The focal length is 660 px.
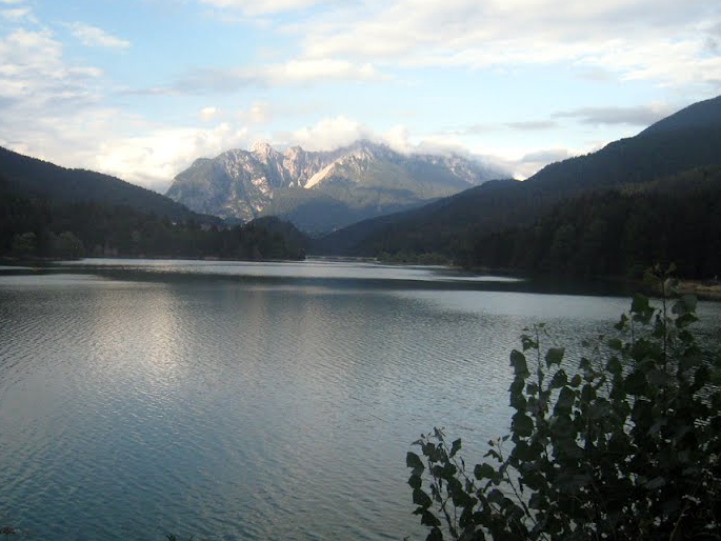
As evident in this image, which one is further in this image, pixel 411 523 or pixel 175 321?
pixel 175 321

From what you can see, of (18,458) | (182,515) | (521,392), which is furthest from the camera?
(18,458)

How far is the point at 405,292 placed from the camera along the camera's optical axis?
264ft

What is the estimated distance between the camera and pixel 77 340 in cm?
3541

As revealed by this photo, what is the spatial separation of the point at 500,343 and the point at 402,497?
81.8ft

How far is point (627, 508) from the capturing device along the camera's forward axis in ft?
20.9

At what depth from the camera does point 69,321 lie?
42627 millimetres

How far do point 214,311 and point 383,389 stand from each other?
29947 mm

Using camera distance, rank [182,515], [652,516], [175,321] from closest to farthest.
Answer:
[652,516]
[182,515]
[175,321]

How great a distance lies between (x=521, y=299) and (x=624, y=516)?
66486mm

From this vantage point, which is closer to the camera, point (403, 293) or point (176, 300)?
point (176, 300)

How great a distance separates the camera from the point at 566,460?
6418 millimetres

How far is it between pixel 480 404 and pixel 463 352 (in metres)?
11.6

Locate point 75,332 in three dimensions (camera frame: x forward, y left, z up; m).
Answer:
(38.28, 17.21, -3.72)

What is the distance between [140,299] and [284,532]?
52.0 m

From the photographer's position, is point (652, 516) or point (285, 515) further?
point (285, 515)

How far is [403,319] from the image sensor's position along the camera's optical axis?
163 ft

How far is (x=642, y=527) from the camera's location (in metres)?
6.04

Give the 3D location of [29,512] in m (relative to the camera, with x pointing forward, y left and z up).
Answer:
(12.52, 6.68, -4.88)

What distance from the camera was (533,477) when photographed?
665cm

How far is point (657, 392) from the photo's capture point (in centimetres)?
641

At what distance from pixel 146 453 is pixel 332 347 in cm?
2004

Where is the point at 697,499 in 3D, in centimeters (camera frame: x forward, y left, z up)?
(633, -319, -218)
